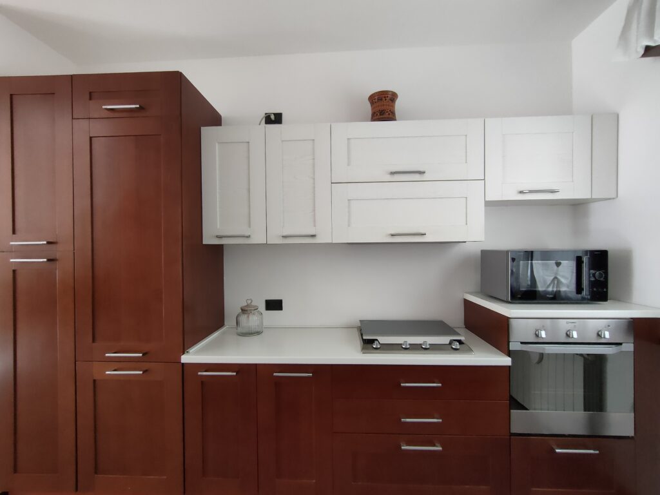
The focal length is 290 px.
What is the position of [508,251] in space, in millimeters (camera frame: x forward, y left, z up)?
(1546, -959, -22)

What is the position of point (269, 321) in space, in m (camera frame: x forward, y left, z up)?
(2.02, 0.43, -0.52)

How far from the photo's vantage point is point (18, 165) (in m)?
1.48

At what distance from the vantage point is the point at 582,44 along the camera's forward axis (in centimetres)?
182

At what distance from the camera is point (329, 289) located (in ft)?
6.58

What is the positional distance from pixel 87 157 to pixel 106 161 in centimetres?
9

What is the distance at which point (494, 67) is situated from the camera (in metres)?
1.93

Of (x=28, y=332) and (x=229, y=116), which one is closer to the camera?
(x=28, y=332)

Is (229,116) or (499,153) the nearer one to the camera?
(499,153)

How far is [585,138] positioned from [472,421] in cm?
164

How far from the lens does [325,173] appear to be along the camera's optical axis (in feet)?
5.47

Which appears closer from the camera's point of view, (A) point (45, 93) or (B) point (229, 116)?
(A) point (45, 93)

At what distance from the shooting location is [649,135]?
1.45m

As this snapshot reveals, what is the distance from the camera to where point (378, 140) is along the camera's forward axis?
166 cm

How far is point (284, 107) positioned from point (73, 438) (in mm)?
2251

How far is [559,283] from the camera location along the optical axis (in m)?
1.53

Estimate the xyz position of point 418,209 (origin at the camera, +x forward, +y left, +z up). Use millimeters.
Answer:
(1646, -506, 219)

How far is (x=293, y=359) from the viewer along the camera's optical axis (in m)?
1.45

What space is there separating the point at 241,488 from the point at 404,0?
270cm

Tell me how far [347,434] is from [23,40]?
2.96 metres

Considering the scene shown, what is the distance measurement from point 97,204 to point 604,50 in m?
2.94
